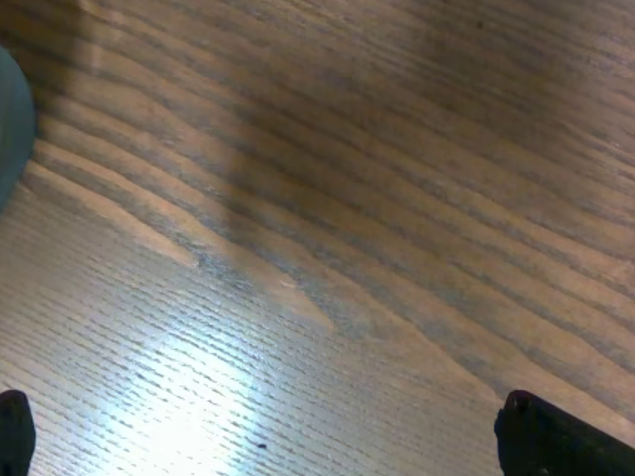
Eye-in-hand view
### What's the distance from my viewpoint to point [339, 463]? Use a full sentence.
The depth of point [339, 463] is 197 mm.

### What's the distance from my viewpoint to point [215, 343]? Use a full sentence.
The depth of point [215, 343] is 194 mm.

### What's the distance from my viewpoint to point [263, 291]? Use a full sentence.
The depth of point [263, 291] is 194 mm.

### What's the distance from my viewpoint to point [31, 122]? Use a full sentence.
The depth of point [31, 122] is 185 mm.

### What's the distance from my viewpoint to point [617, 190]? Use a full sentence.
The depth of point [617, 190] is 196 mm.

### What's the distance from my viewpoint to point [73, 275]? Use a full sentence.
The depth of point [73, 275] is 193 mm.

